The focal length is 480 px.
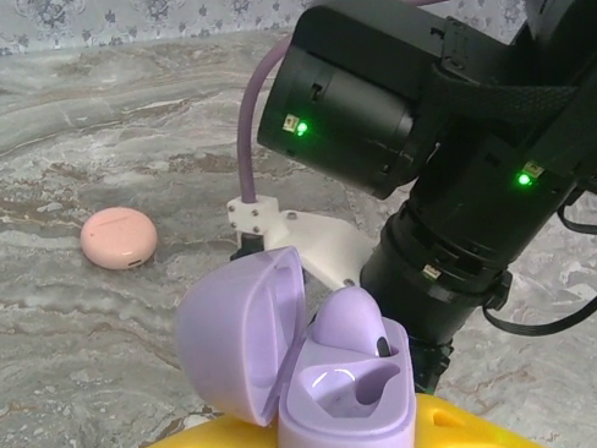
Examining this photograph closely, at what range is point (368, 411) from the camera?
6.8cm

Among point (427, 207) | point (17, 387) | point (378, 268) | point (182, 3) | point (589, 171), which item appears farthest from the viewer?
point (182, 3)

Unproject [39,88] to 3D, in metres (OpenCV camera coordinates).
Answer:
(-0.237, -0.123, 0.459)

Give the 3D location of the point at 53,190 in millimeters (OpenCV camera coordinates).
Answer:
(-187, -25, 379)

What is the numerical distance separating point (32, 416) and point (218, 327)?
0.257m

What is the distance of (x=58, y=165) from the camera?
1.303ft

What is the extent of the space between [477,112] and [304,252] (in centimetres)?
10.1

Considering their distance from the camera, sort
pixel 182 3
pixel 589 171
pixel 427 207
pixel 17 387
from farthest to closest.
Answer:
1. pixel 182 3
2. pixel 17 387
3. pixel 427 207
4. pixel 589 171

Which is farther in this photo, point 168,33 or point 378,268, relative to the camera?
point 168,33

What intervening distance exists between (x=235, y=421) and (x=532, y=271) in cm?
43.0

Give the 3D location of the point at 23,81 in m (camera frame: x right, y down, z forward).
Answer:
(-0.251, -0.130, 0.460)

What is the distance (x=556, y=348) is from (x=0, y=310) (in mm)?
403

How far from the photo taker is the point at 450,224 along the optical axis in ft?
0.588

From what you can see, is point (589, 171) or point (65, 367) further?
point (65, 367)

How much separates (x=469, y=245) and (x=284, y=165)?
0.298 metres

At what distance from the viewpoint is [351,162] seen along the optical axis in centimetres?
17.4

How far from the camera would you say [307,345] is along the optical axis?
75 millimetres

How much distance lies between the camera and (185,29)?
615 mm

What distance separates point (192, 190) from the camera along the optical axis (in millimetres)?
412

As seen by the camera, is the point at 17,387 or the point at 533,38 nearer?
the point at 533,38

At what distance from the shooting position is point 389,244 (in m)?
0.201

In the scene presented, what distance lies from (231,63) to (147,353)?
1.251 ft

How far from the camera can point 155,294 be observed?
1.094ft
